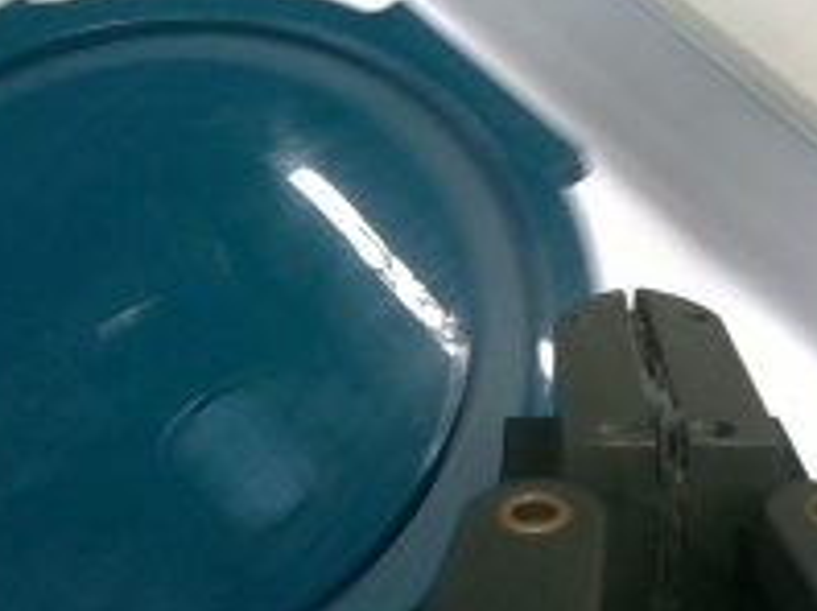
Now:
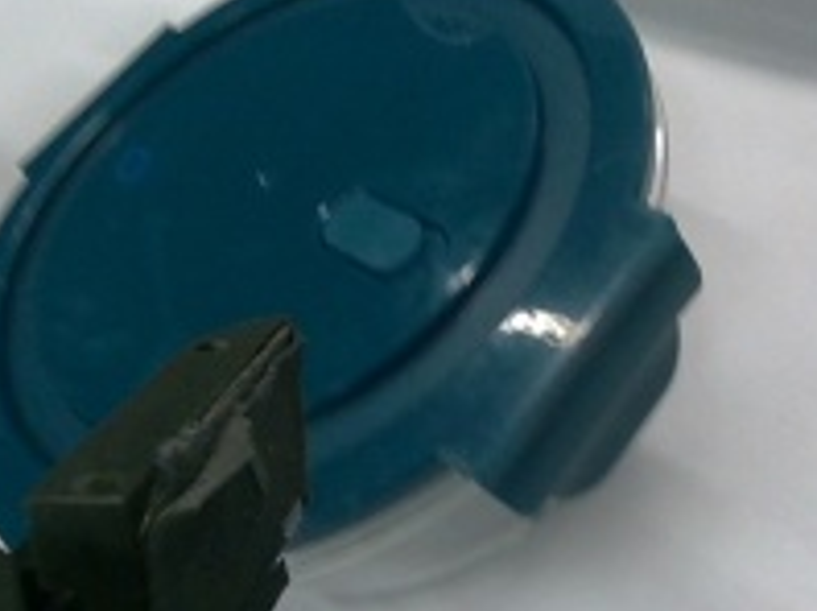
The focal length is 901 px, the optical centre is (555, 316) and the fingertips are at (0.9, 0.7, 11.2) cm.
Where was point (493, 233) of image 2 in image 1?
[384, 524]
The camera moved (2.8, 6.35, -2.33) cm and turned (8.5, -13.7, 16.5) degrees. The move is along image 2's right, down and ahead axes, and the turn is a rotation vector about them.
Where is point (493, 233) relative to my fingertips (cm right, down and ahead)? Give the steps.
Same point in image 1: (384, 524)
Lens distortion: small
Corrected for the turn = (384, 524) rotated by (-8.5, 13.7, -16.5) degrees = (684, 678)
Parallax in y = 678 - 233 = 445 px
Pixels from centre = 678 - 316 = 362 px
Depth = (focal length · move down - pixels from centre · move ahead) / parallax = (901 · 6.35 - 362 · (-2.33)) / 445 = (5721.35 - (-843.46)) / 445 = 6564.81 / 445 = 14.8 cm
Right of the camera = (x - centre x) · depth / focal length = (493 - 555) · 14.8 / 901 = -1.0 cm
Down from the camera = (y - centre y) · depth / focal length = (233 - 316) · 14.8 / 901 = -1.4 cm
Offset = (right, down, depth) - fingertips = (-1.0, -1.4, 14.8) - (0.9, 0.7, 11.2) = (-1.9, -2.1, 3.6) cm
Between the fingers? no
